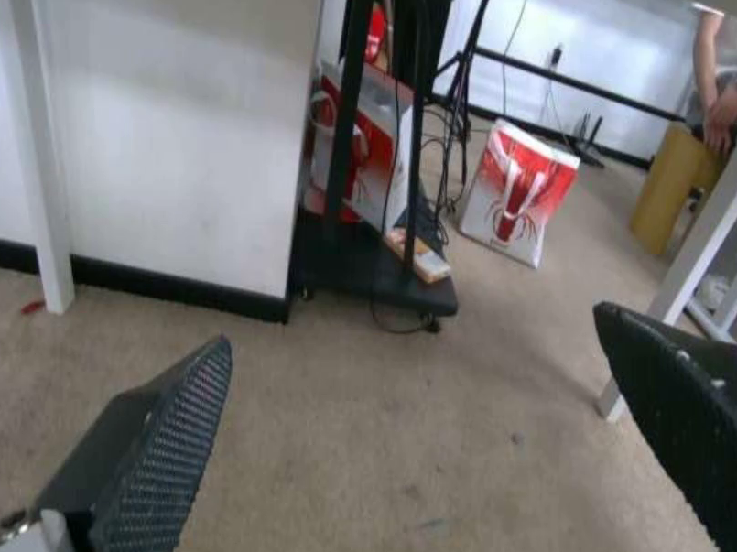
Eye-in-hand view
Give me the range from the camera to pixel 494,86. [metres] 2.770 metres.
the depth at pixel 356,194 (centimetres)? Approximately 113.4 centimetres.
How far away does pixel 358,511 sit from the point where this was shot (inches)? About 27.5 inches from the camera.
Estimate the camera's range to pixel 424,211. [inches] It's 53.4 inches away.
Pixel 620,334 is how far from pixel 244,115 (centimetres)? roughly 77.9 centimetres
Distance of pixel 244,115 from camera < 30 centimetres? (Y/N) N
